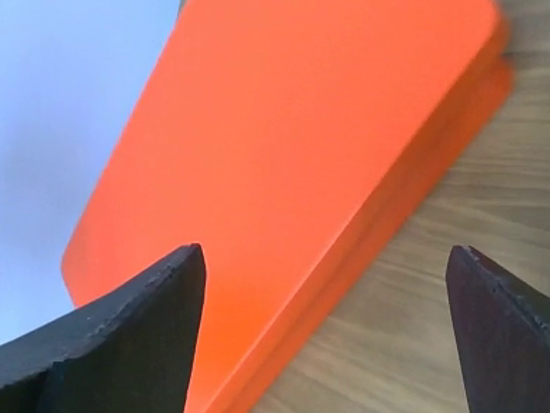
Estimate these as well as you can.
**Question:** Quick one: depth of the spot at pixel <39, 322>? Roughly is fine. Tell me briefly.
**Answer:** Depth: 56 centimetres.

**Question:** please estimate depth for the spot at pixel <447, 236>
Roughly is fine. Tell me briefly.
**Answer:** 30 centimetres from the camera.

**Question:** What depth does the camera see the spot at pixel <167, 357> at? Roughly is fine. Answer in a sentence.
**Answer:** It's roughly 11 centimetres from the lens.

